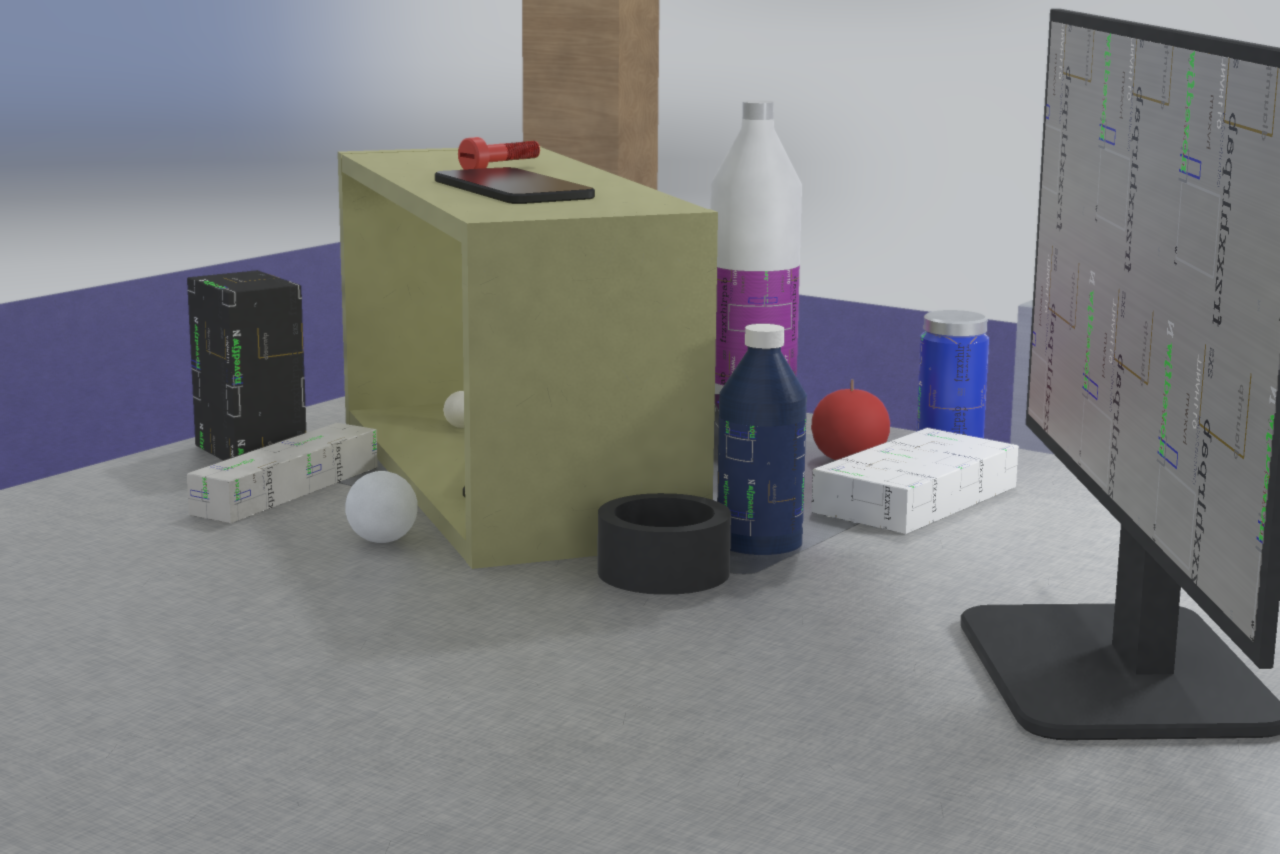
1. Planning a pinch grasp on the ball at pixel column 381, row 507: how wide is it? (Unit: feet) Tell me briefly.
My estimate is 0.2 ft.
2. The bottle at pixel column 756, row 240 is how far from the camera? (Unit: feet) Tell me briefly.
That's 6.1 ft.
